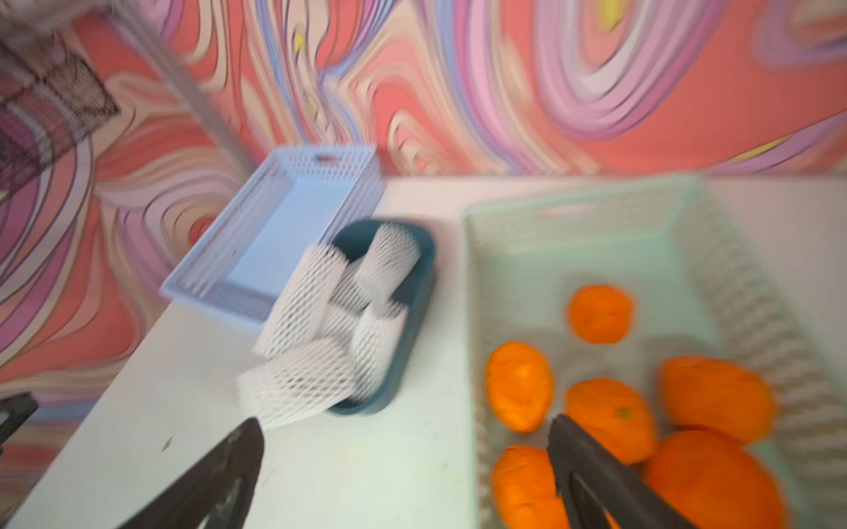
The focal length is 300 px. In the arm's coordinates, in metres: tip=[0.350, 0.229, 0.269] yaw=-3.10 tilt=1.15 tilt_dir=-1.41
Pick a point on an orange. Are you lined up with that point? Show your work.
Orange: at (604, 404)
Spot straight below the gripper: (467, 482)
Offset right in the picture ~ 0.116 m
Offset up in the picture ~ 0.049 m
Picture right, in the arm's axes = (cos(yaw), sin(yaw)) = (cos(-3.10), sin(-3.10)) = (-0.999, -0.042)
Picture up, in the arm's axes = (-sin(yaw), cos(yaw)) = (0.042, -0.999)
Move = offset right * picture right + offset up * picture up = 0.116 * (-0.999, -0.042) + 0.049 * (0.042, -0.999) = (-0.114, -0.054) m
Target = tip + move = (0.350, 0.229) + (-0.114, -0.054) = (0.236, 0.175) m
Distance to move = sqrt((-0.114)**2 + (-0.054)**2) = 0.126 m
Lined up (within 0.02 m)? 0.126 >= 0.02, so no
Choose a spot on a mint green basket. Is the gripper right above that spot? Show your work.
Mint green basket: at (648, 236)
Spot straight below the gripper: (467, 482)
Offset right in the picture ~ 0.248 m
Offset up in the picture ~ 0.243 m
Picture right, in the arm's axes = (cos(yaw), sin(yaw)) = (cos(-3.10), sin(-3.10)) = (-0.999, -0.042)
Picture up, in the arm's axes = (-sin(yaw), cos(yaw)) = (0.042, -0.999)
Move = offset right * picture right + offset up * picture up = 0.248 * (-0.999, -0.042) + 0.243 * (0.042, -0.999) = (-0.238, -0.253) m
Target = tip + move = (0.350, 0.229) + (-0.238, -0.253) = (0.112, -0.024) m
Distance to move = sqrt((-0.238)**2 + (-0.253)**2) = 0.347 m
Lined up (within 0.02 m)? 0.347 >= 0.02, so no
